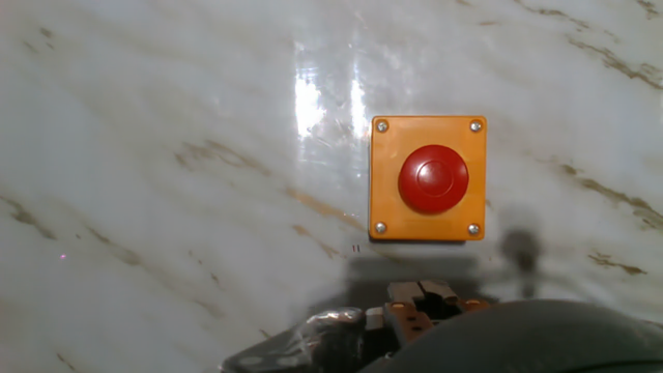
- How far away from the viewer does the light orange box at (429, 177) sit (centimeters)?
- 27.9 cm.
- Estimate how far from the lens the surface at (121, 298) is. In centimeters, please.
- 37.1 cm.
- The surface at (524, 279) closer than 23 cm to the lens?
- Nope.
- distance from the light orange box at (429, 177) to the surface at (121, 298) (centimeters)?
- 26.0 cm.
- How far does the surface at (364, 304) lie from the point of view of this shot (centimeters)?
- 36.5 cm.
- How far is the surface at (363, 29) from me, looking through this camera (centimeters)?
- 36.0 cm.
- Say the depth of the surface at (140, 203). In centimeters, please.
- 36.9 cm.
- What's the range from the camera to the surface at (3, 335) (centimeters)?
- 37.4 cm.
